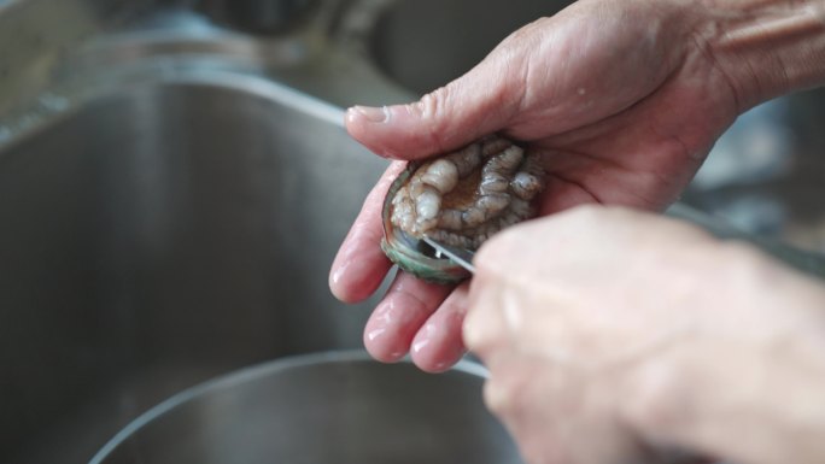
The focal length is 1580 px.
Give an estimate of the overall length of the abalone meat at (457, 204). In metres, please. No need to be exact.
0.07 metres.
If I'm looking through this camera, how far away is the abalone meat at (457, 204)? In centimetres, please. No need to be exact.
60 centimetres.
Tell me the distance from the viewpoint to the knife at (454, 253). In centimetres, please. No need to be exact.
57 centimetres.
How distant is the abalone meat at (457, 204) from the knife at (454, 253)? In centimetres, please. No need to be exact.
3 centimetres.
